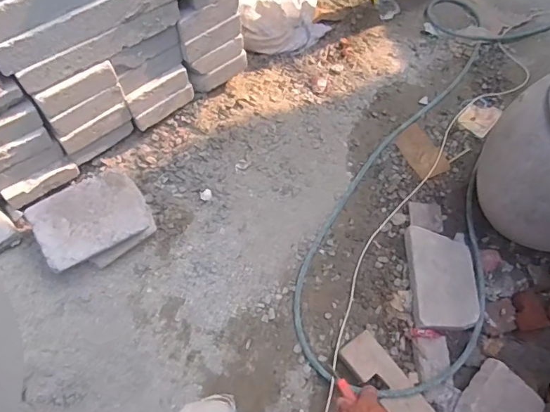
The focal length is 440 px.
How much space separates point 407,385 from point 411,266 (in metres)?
0.389

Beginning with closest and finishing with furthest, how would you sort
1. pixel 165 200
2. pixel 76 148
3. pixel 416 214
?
pixel 76 148 → pixel 165 200 → pixel 416 214

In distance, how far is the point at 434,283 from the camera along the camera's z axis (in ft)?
4.817

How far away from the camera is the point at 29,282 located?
1.245 meters

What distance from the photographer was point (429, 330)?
1441 millimetres

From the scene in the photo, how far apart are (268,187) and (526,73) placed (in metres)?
1.481

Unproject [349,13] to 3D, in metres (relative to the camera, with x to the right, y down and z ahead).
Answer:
(0.380, -0.982, 2.244)

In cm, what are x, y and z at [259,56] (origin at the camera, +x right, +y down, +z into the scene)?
(-6.7, -64.7, 190.3)

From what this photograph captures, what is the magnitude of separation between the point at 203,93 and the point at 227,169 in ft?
0.873

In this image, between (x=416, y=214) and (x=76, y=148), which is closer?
(x=76, y=148)

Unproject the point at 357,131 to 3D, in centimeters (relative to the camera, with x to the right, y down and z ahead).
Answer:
(33.7, -30.7, 180.1)

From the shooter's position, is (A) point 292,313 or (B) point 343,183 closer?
(A) point 292,313

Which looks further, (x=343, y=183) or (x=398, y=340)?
(x=343, y=183)

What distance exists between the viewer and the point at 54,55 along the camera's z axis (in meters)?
1.015

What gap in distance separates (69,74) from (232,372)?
0.957m

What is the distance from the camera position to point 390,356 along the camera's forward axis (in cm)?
143.2

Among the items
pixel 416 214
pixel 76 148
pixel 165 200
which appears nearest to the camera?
pixel 76 148

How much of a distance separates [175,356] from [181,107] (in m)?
0.782

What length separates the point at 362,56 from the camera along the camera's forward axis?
2076 millimetres

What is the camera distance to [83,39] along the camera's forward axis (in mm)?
1026

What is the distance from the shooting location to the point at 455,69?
2.147 m

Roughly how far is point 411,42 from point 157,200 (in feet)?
5.165

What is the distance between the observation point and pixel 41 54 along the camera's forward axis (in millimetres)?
996
